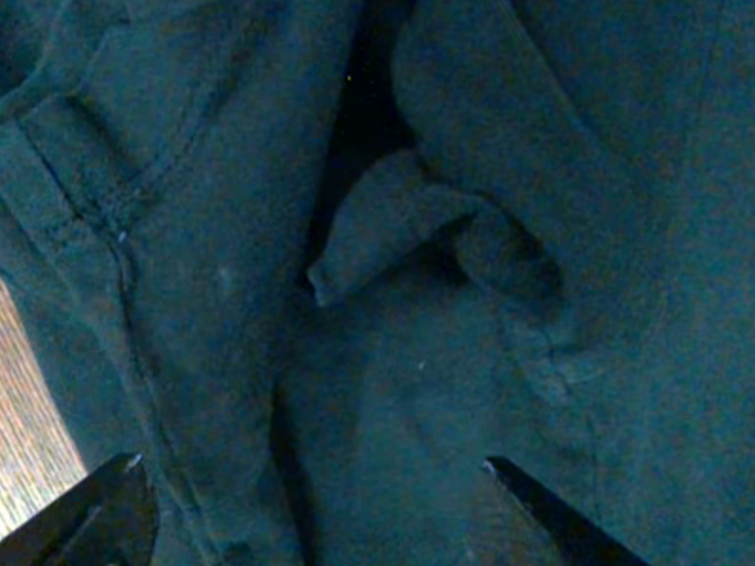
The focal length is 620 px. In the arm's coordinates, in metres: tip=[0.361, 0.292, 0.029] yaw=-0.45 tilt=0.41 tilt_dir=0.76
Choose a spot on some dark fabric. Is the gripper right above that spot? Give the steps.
Dark fabric: pixel (421, 197)
Spot straight below the gripper: (285, 427)
Error right in the image ≈ 0.024 m
Error up in the image ≈ 0.046 m
Image right, in the arm's axes = (cos(yaw), sin(yaw)) = (cos(-0.45), sin(-0.45)) = (0.900, -0.435)
Image up, in the arm's axes = (-sin(yaw), cos(yaw)) = (0.435, 0.900)
Move = error right × image right + error up × image up = 0.024 × (0.900, -0.435) + 0.046 × (0.435, 0.900) = (0.042, 0.031) m
Target = tip + move = (0.361, 0.292) + (0.042, 0.031) = (0.403, 0.323) m
Distance to move = √(0.042² + 0.031²) = 0.052 m
Lined up (within 0.02 m)? 0.052 ≥ 0.02, so no
